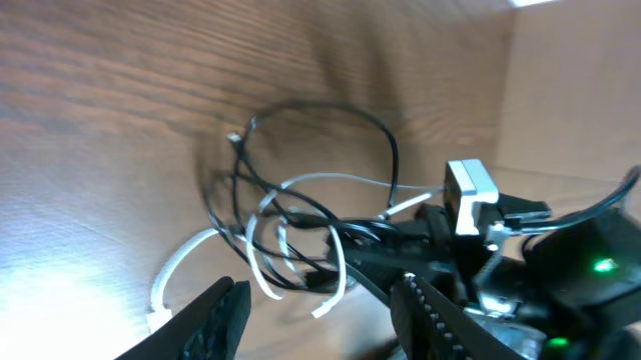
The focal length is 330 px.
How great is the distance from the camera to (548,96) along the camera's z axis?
0.785 metres

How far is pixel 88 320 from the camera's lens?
0.254 metres

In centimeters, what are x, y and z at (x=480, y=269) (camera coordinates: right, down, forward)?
(11.2, 6.3, 23.0)

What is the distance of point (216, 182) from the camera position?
0.313 metres

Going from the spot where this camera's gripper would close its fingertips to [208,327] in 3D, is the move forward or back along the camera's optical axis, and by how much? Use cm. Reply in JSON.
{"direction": "back", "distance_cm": 2.1}

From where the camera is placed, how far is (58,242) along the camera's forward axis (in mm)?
232

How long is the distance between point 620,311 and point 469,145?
1.840 feet

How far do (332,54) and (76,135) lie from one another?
275 mm

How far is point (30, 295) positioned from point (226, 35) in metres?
0.253

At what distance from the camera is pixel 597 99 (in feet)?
2.370

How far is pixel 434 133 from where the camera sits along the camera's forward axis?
1.995ft

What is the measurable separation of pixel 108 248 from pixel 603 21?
38.95 inches

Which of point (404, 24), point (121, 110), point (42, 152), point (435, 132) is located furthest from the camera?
point (435, 132)

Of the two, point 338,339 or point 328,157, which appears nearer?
point 328,157

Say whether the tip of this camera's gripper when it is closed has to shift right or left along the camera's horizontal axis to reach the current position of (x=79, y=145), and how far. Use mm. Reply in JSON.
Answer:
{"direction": "left", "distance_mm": 174}

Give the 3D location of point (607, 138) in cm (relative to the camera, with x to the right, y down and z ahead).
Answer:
(63.6, -9.4, 71.9)

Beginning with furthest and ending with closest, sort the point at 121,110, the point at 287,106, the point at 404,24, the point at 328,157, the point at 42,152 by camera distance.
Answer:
the point at 404,24 > the point at 328,157 > the point at 287,106 > the point at 121,110 > the point at 42,152

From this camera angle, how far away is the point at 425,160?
1.977 ft

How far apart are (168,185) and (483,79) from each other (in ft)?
2.335

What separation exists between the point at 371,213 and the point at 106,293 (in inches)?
13.88

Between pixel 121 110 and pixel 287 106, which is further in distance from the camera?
pixel 287 106

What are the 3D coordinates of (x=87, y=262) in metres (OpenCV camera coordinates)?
(-0.181, 0.063, 0.247)

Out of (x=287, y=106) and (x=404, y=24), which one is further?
(x=404, y=24)

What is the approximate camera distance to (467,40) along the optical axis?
2.123ft

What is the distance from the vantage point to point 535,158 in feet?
2.682

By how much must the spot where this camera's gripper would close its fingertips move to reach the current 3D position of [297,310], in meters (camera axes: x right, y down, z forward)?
(-0.032, 0.137, 0.330)

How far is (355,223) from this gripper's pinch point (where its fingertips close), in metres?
0.161
